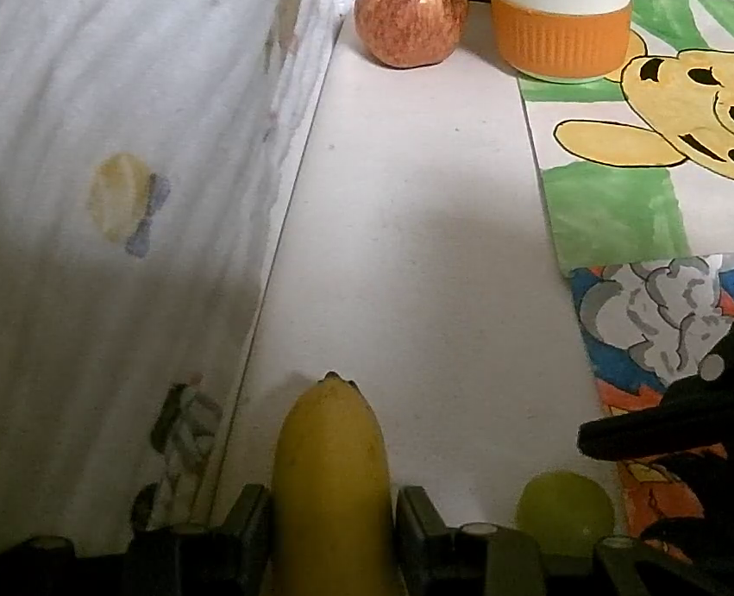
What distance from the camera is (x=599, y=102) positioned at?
320 millimetres

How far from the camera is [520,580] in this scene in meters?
0.09

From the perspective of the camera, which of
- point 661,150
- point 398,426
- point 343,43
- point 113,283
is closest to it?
point 113,283

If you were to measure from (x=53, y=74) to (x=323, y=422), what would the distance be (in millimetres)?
113

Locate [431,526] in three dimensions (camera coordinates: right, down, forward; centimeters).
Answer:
(1.3, 4.6, 12.4)

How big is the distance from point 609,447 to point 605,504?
0.62 inches

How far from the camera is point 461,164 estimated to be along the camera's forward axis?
289 mm

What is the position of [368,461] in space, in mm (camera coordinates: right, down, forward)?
(1, 42, 163)

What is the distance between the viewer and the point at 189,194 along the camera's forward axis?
12.1 cm

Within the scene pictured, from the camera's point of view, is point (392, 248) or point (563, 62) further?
point (563, 62)

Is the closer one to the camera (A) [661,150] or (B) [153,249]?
(B) [153,249]

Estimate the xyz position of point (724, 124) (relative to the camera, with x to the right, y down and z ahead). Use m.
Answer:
(0.196, -0.098, 0.303)

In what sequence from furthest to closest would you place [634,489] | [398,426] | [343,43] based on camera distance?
1. [343,43]
2. [398,426]
3. [634,489]

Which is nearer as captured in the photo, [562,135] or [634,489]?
[634,489]

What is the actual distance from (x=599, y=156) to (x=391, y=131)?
10.2 centimetres

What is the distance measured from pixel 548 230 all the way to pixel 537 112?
92 millimetres

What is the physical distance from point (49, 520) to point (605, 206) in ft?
0.79

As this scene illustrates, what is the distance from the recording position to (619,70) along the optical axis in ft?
1.13

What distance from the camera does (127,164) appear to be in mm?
104

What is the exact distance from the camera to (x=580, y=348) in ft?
0.70

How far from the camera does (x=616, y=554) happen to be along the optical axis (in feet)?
0.31

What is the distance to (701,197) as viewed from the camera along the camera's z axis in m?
0.26

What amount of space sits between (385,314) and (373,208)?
6.0 cm
